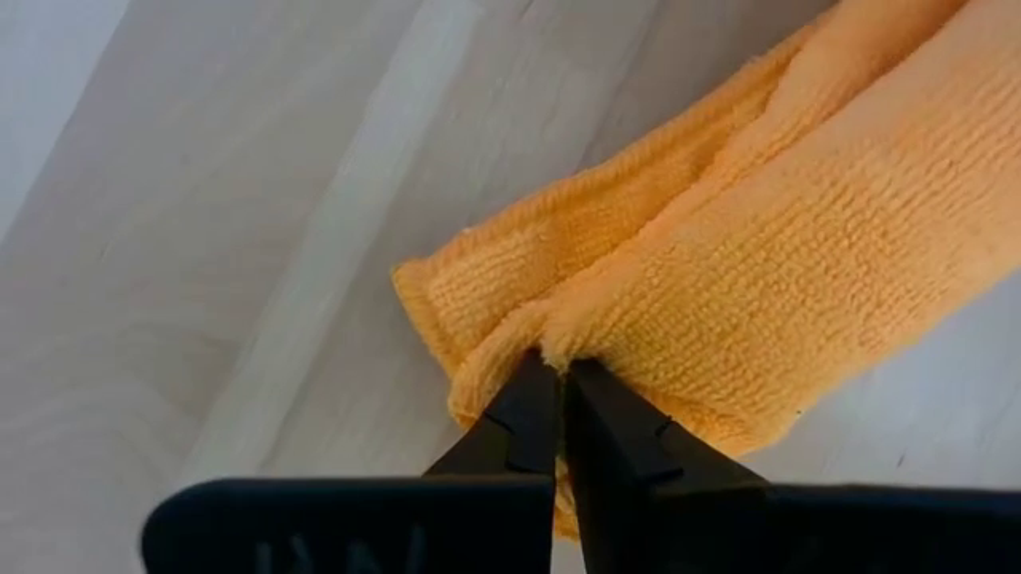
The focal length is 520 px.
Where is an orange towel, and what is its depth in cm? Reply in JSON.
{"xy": [766, 239], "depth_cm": 8.7}
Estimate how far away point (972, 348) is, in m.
0.127
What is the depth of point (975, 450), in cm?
13.1
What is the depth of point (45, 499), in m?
0.094
